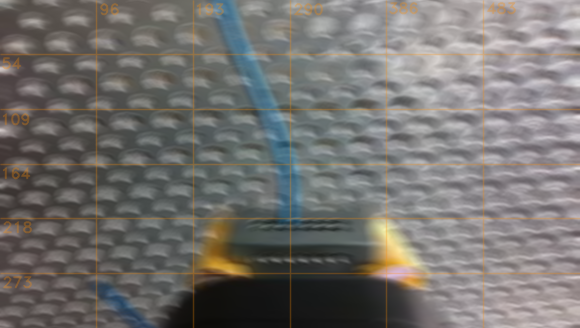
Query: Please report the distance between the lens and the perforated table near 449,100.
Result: 218 mm
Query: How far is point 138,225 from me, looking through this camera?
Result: 243 mm
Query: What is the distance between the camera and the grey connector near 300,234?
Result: 115 mm
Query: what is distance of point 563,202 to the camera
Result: 246 mm
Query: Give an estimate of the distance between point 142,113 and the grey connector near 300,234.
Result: 133 mm
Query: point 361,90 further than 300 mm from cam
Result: no
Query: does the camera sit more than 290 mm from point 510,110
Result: no
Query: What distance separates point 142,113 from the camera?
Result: 214 mm
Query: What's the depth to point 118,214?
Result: 239 mm
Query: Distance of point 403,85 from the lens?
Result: 212 mm
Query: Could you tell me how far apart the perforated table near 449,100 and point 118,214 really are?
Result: 189 mm
